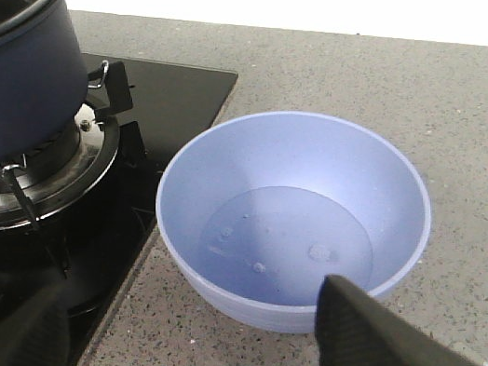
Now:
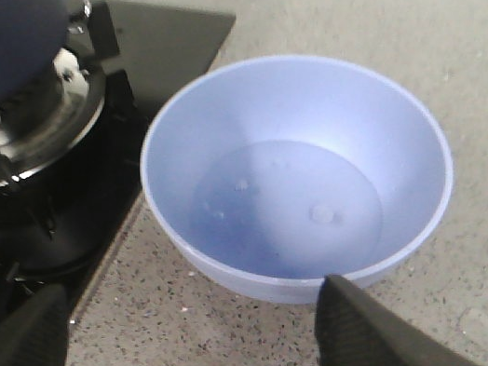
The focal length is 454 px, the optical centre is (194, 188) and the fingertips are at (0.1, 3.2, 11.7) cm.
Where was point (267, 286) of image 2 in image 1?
[270, 313]
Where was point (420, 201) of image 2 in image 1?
[404, 240]
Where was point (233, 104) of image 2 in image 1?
[236, 153]
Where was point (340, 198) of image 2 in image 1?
[335, 239]
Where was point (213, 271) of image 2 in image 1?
[221, 299]
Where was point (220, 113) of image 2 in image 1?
[225, 160]
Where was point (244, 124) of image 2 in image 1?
[247, 171]
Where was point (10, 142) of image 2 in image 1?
[33, 185]
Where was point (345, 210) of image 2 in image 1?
[339, 249]
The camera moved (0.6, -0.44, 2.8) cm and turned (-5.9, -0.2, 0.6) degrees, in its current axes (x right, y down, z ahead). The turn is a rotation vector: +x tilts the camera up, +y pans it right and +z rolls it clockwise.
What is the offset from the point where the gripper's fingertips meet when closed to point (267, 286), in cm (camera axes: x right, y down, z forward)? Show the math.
Match in image 1: (270, 313)
Lens distortion: small
With the camera's turn undone = (270, 313) rotated by (5.9, 0.2, -0.6) degrees = (271, 263)
Disparity in y = 263 - 286 = -23 px
Pixels from centre = 263 - 188 = 75 px
Depth = (focal length * move down - pixels from centre * move ahead) / disparity = (454 * (-0.44) - 75 * 2.8) / (-23) = (-199.76 - 210) / (-23) = -409.76 / (-23) = 17.8 cm
Right of the camera = (x - centre x) * depth / focal length = (267 - 194) * 17.8 / 454 = 2.9 cm
Down from the camera = (y - centre y) * depth / focal length = (286 - 188) * 17.8 / 454 = 3.8 cm
From the fingertips = (right, down, depth) - fingertips = (2.9, 3.8, 17.8) - (0.1, 3.2, 11.7) = (2.8, 0.6, 6.1) cm
Between the fingers? no
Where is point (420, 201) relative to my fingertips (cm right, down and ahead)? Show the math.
Match in image 1: (404, 240)
Lens distortion: small
With the camera's turn undone = (404, 240) rotated by (5.9, 0.2, -0.6) degrees = (405, 191)
Disparity in x = 405 - 420 = -15 px
Pixels from centre = 405 - 194 = 211 px
Depth = (focal length * move right - pixels from centre * move ahead) / disparity = (454 * 0.6 - 211 * 2.8) / (-15) = (272.4 - 590.8) / (-15) = -318.4 / (-15) = 21.2 cm
Right of the camera = (x - centre x) * depth / focal length = (420 - 194) * 21.2 / 454 = 10.6 cm
Down from the camera = (y - centre y) * depth / focal length = (201 - 188) * 21.2 / 454 = 0.6 cm
From the fingertips = (right, down, depth) - fingertips = (10.6, 0.6, 21.2) - (0.1, 3.2, 11.7) = (10.5, -2.6, 9.5) cm
Between the fingers? no
